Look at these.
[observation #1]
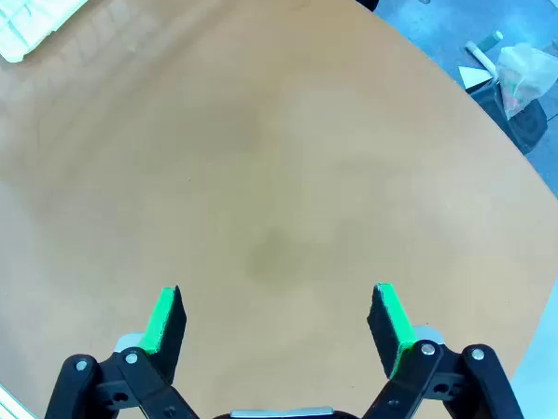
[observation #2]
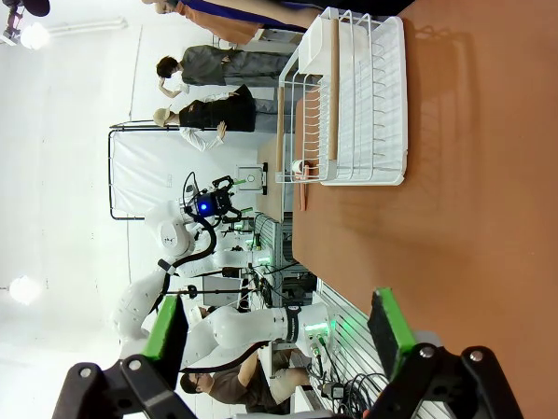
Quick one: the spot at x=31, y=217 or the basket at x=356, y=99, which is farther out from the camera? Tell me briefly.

The spot at x=31, y=217 is farther.

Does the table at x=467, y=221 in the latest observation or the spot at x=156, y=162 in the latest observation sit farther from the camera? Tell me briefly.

I'd go with the spot at x=156, y=162 in the latest observation.

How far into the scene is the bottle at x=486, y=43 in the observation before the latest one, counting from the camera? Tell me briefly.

I'd say 49.1 inches.

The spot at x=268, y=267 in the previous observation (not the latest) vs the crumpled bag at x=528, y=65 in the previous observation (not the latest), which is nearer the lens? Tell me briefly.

The spot at x=268, y=267 in the previous observation (not the latest), by the look of it.

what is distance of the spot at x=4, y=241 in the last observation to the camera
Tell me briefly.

The spot at x=4, y=241 in the last observation sits about 108.5 inches away.

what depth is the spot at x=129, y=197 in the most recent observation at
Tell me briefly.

Depth: 120.2 inches.

